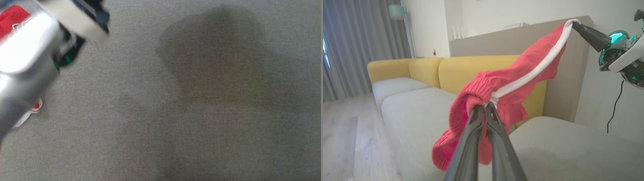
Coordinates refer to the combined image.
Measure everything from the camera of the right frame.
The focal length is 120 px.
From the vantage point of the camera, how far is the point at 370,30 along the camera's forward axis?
2448mm

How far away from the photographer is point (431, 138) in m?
0.533

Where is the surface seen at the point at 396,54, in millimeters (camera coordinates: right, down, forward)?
(-2086, -996, 2866)

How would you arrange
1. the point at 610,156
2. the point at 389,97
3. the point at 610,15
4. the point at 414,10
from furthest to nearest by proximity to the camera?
the point at 414,10 > the point at 389,97 > the point at 610,15 > the point at 610,156

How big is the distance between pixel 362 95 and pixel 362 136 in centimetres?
194.8

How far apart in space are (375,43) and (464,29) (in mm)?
2221

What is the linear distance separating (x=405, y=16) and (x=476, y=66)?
2569 mm

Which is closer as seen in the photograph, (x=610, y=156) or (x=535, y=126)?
(x=610, y=156)

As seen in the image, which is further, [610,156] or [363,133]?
[363,133]

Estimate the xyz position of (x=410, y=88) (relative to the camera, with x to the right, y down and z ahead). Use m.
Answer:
(-0.842, -0.092, 1.396)

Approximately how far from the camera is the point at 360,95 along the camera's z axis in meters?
2.434

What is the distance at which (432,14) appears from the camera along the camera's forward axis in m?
1.827

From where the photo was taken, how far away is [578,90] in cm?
83.2

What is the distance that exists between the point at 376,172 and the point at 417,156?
61.6 cm

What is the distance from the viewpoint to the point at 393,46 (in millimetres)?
2791

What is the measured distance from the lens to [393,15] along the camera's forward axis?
2.307 meters

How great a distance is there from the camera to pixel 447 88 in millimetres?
1368
